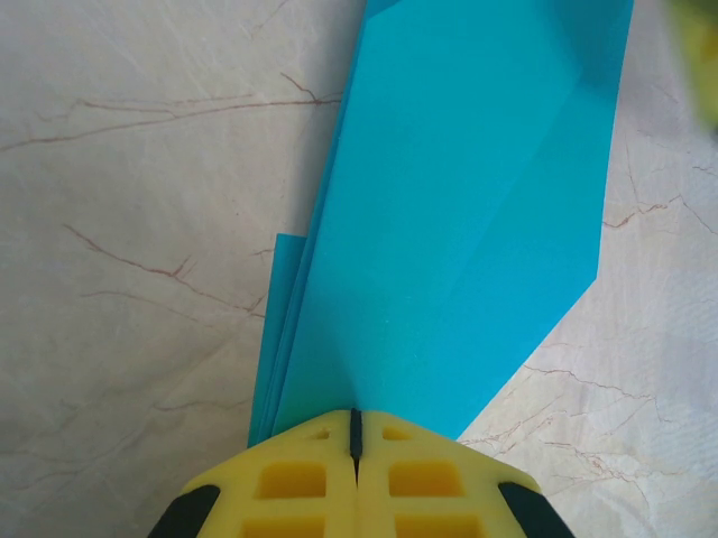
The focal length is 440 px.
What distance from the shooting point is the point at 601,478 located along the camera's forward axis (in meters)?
0.171

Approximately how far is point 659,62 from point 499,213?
0.099 metres

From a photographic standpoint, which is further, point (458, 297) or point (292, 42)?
point (458, 297)

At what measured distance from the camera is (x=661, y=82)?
0.507 ft

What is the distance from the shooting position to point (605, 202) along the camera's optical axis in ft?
0.471

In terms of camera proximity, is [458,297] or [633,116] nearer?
[458,297]

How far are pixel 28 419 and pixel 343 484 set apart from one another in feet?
0.149

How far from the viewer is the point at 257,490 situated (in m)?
0.064

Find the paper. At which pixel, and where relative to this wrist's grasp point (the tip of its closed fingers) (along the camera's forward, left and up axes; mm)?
(470, 225), offset (14, -28, 46)

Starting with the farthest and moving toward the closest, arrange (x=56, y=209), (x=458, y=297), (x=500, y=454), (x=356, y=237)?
1. (x=500, y=454)
2. (x=458, y=297)
3. (x=356, y=237)
4. (x=56, y=209)

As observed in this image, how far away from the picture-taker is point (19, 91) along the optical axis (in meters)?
0.056

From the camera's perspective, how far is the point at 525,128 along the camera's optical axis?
0.113m

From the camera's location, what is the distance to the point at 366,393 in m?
0.096

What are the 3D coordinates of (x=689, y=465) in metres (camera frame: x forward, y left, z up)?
(0.230, -0.178, -0.103)

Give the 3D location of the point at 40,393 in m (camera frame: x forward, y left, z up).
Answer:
(0.062, 0.044, -0.018)

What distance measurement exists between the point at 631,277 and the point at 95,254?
172 mm

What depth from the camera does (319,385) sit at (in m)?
0.088

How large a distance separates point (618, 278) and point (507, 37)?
0.320 feet
